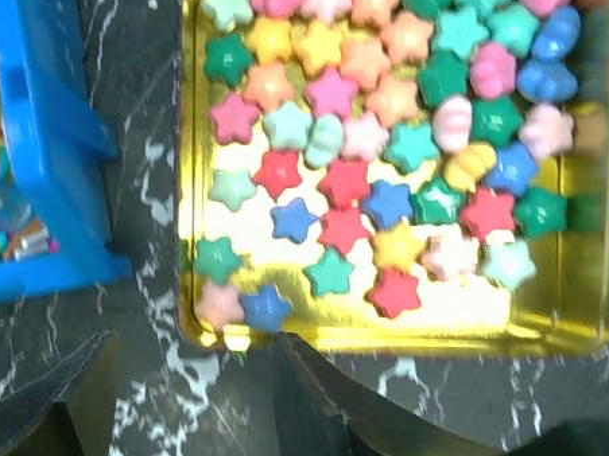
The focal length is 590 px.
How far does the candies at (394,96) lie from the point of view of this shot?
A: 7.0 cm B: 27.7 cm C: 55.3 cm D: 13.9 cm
B: 27.7 cm
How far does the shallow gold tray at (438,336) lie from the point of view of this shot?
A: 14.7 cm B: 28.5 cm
B: 28.5 cm
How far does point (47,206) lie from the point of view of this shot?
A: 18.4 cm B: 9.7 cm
A: 18.4 cm
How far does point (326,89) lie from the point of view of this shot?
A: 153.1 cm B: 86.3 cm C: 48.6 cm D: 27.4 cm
D: 27.4 cm
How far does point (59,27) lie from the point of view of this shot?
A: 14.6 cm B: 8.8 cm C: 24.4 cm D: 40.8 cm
C: 24.4 cm
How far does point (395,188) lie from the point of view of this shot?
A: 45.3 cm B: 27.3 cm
B: 27.3 cm
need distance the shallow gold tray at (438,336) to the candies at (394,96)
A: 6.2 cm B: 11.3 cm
B: 11.3 cm
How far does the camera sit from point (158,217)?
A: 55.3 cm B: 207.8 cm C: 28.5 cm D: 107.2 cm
C: 28.5 cm
